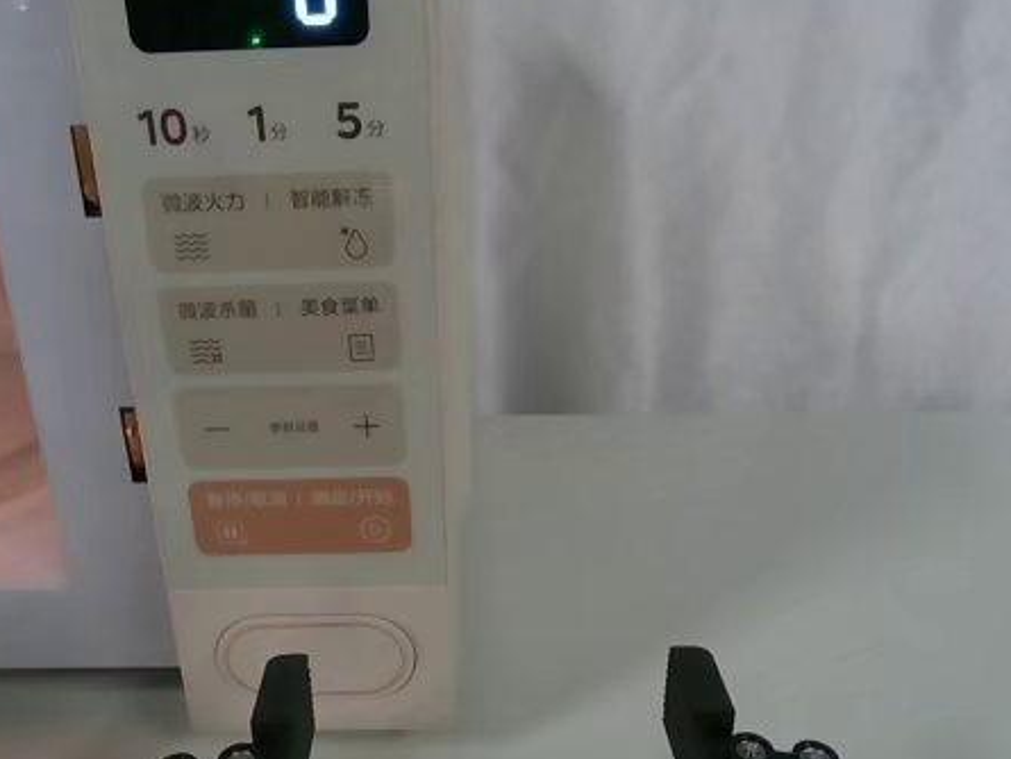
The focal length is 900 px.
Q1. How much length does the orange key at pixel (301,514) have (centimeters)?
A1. It's about 5.8 centimeters long.

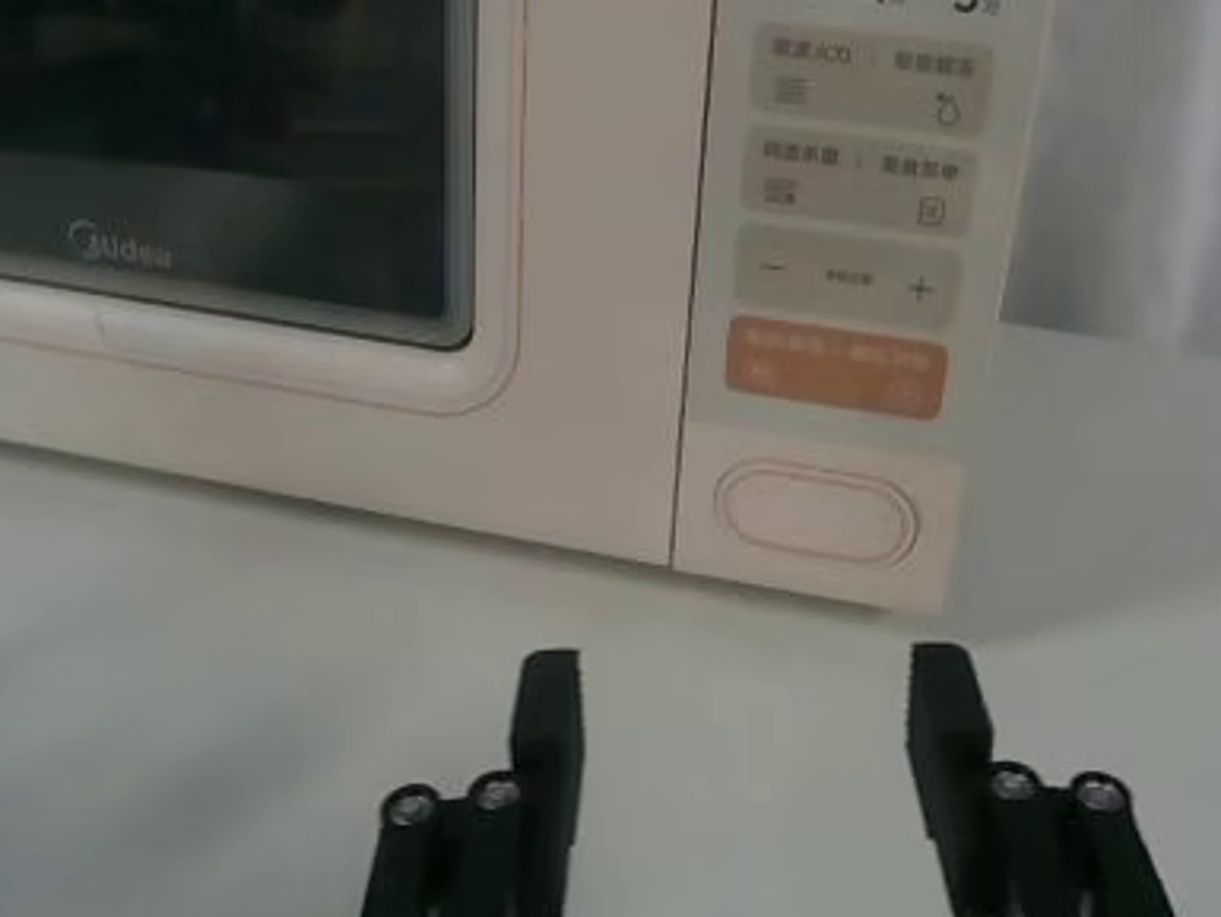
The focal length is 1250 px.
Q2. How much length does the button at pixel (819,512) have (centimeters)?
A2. It's about 5.6 centimeters long.

